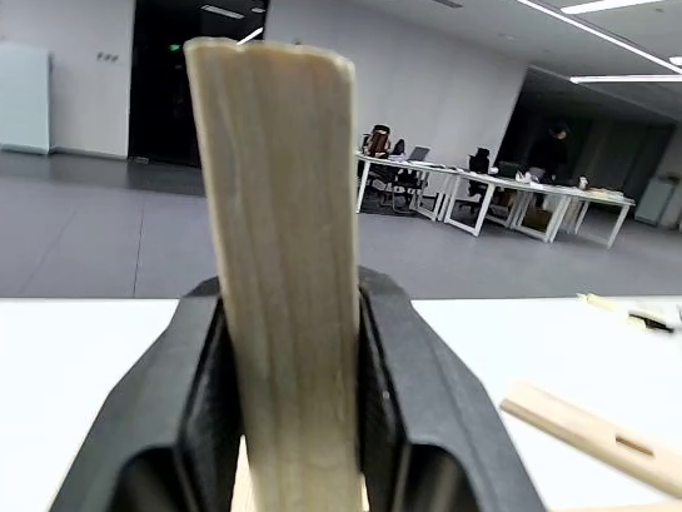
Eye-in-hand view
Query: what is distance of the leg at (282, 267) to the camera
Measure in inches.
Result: ~2.7 in
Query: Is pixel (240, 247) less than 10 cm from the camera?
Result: yes
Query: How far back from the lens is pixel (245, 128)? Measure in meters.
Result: ~0.065 m
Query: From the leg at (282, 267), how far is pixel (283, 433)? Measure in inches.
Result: ~1.4 in
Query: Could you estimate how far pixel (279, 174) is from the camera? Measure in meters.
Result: ~0.067 m
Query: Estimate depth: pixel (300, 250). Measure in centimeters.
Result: ~6.9 cm
